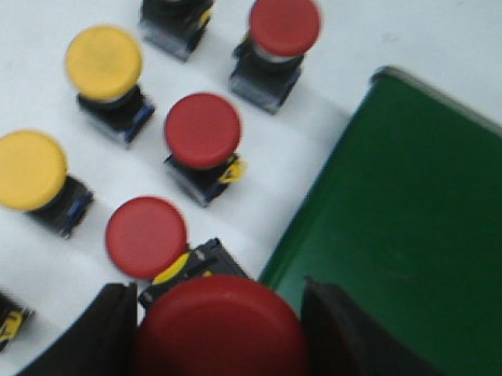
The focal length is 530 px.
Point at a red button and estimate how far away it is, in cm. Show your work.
Location: (220, 357)
Endpoints: (133, 370), (307, 370)
Apparent size = 307 - 133 = 174 px
True size ≈ 3.6 cm
Depth = focal length · true size / apparent size = 530 · 3.6 / 174 = 11.0 cm
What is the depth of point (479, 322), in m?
0.25
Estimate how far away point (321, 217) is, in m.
0.26
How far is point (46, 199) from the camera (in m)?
0.25
